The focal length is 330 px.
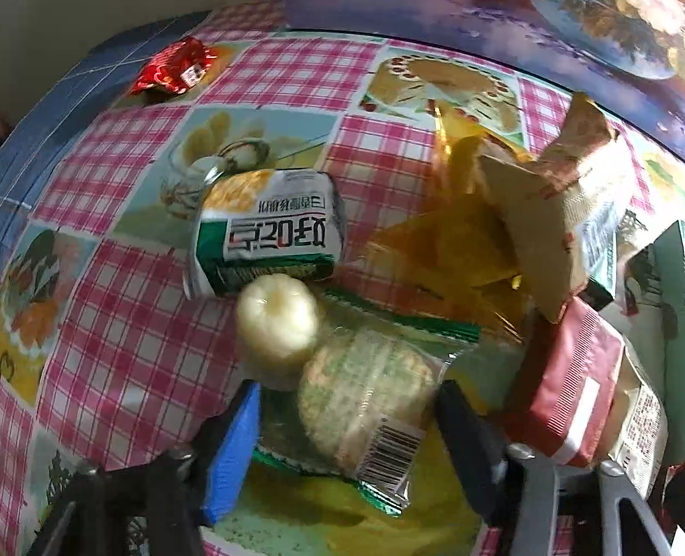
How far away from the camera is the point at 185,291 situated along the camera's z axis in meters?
0.144

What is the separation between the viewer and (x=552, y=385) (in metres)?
0.101

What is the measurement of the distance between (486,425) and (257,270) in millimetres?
100

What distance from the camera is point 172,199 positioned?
178 mm

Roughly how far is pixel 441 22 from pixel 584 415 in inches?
12.51

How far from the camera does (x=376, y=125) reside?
195mm

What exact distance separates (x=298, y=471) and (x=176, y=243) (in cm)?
12.9

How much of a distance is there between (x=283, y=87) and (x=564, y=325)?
23.6cm

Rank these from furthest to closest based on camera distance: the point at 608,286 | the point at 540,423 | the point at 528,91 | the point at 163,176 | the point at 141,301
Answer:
1. the point at 528,91
2. the point at 163,176
3. the point at 141,301
4. the point at 608,286
5. the point at 540,423

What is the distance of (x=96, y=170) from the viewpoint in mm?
199

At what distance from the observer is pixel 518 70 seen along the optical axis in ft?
0.777

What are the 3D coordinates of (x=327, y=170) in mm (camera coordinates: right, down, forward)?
(-9, -60, 180)

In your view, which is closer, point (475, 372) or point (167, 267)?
point (475, 372)

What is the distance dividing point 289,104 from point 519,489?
0.240 metres

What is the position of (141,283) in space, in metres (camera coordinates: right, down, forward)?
(-0.107, 0.001, 0.155)

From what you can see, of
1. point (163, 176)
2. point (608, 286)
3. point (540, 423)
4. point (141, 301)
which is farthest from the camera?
point (163, 176)

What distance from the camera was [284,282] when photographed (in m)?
0.117

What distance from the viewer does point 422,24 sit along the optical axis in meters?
0.237

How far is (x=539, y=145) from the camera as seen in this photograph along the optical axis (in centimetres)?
18.8

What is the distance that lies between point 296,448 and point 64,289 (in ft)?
0.572

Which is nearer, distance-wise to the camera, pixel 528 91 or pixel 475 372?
pixel 475 372

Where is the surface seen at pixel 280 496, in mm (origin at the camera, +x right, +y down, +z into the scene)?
(-25, 87, 111)
